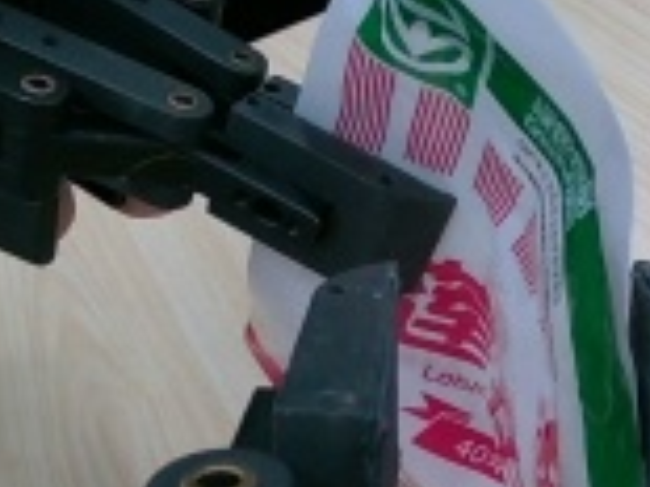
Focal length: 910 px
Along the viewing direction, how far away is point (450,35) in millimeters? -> Around 135 mm
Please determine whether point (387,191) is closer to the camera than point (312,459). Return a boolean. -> False
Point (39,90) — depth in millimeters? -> Around 149 mm
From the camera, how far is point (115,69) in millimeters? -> Around 158 mm
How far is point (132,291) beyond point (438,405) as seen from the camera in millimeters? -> Around 179 mm
